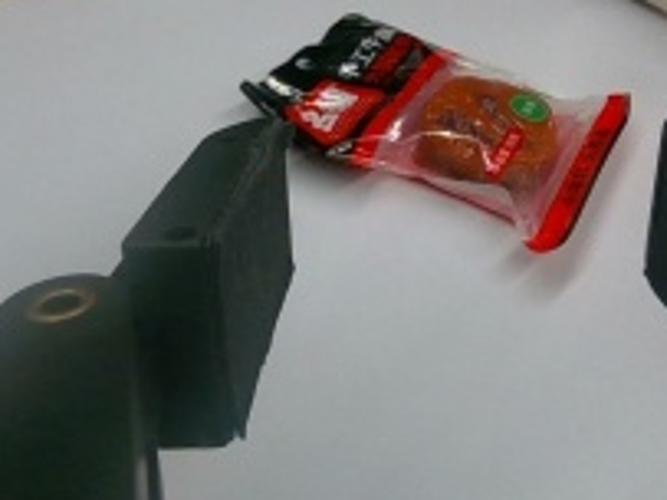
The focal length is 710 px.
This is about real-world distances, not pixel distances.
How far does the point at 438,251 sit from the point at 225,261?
0.20 metres

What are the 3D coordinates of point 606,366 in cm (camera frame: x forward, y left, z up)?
(24.2, -9.6, -4.1)

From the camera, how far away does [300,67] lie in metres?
0.33

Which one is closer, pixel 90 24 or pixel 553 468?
pixel 553 468

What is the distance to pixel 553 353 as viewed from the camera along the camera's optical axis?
0.24 metres

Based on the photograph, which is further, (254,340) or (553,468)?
(553,468)

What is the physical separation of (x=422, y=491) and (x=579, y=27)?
0.903 ft

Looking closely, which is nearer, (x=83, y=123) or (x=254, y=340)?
(x=254, y=340)

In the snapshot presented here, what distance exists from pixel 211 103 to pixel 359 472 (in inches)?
7.14

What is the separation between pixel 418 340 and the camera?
0.814 feet

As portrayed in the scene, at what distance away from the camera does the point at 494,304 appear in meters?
0.26

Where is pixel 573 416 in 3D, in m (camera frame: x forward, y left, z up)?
(0.230, -0.079, -0.055)

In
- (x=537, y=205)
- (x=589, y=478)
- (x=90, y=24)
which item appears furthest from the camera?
(x=90, y=24)

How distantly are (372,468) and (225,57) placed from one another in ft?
0.70

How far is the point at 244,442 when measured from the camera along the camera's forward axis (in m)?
0.23

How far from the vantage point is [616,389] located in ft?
0.78

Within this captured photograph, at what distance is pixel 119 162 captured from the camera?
30.0 centimetres

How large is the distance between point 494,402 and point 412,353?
0.03m

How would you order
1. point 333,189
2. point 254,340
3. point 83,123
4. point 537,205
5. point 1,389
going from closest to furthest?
point 1,389
point 254,340
point 537,205
point 333,189
point 83,123

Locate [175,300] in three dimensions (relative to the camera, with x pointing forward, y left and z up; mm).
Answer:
(78, 16, -5)

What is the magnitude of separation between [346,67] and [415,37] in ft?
0.15

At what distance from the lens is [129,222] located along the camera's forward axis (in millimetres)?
280

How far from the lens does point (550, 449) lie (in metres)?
0.22
